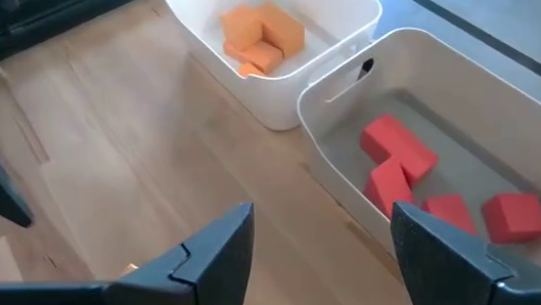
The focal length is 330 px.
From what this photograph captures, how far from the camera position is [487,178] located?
0.914 ft

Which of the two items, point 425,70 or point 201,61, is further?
point 201,61

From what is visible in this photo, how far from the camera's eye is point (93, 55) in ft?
1.342

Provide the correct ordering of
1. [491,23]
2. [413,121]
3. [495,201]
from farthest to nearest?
[491,23] → [413,121] → [495,201]

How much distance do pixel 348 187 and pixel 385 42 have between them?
0.423 feet

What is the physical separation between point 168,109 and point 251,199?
13.9 cm

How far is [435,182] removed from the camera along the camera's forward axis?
0.928 feet

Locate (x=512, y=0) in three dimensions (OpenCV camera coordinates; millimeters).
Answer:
(1340, -841, 1740)

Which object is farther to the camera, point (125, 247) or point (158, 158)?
point (158, 158)

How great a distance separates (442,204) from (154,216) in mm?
241

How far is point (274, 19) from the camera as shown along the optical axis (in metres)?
0.364

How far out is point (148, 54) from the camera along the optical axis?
0.403 m

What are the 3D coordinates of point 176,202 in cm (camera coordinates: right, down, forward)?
(-8.3, 4.4, 30.2)

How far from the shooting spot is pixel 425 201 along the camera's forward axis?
0.842ft

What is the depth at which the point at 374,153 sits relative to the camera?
28.6 centimetres

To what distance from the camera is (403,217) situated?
9.2 centimetres

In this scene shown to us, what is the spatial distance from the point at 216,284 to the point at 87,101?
361mm

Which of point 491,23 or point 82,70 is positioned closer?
point 82,70

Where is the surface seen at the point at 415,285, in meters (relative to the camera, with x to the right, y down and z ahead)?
(0.039, 0.036, 0.086)

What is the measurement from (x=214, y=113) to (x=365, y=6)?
0.595 ft

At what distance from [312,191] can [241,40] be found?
18.2 centimetres

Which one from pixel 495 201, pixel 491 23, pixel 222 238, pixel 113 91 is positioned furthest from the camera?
pixel 491 23

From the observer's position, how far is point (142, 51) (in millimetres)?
407
